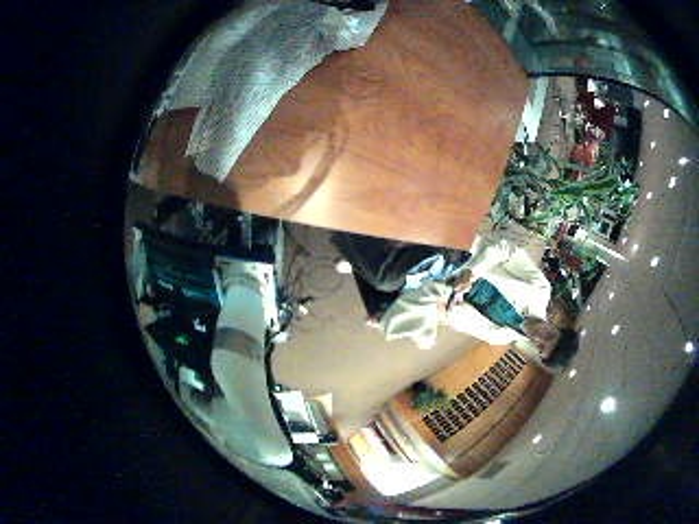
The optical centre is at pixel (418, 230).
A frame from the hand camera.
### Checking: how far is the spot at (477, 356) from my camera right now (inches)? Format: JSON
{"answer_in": 147.7}

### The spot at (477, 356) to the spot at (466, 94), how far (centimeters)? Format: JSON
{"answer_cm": 541.3}

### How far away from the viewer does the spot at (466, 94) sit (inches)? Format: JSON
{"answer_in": 10.4}

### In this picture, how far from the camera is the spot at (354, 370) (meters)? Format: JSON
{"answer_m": 1.680}

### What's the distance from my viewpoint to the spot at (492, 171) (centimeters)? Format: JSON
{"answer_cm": 39.3}

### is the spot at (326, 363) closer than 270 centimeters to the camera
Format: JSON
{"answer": true}

